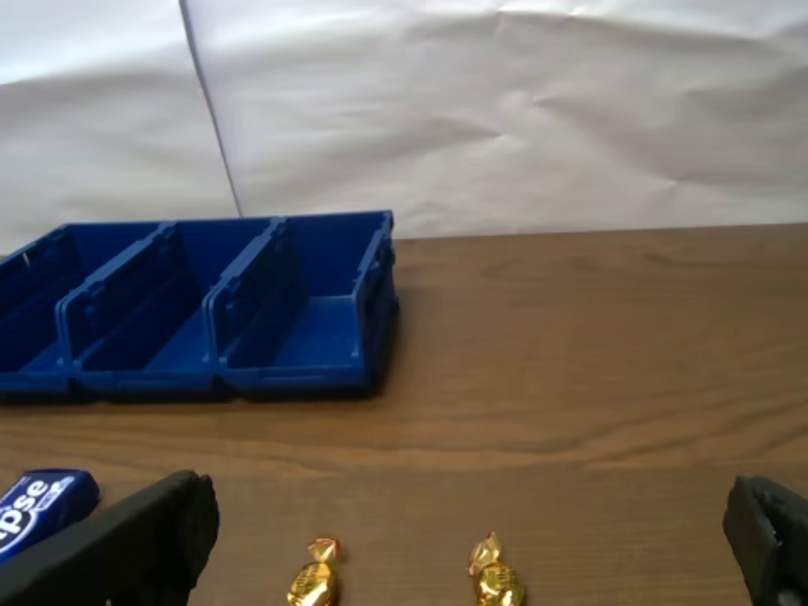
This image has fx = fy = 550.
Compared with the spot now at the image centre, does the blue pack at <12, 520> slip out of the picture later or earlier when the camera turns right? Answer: earlier
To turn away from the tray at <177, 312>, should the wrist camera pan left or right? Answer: right
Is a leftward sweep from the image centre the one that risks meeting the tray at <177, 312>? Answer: yes
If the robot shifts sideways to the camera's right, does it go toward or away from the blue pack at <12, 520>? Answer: away from
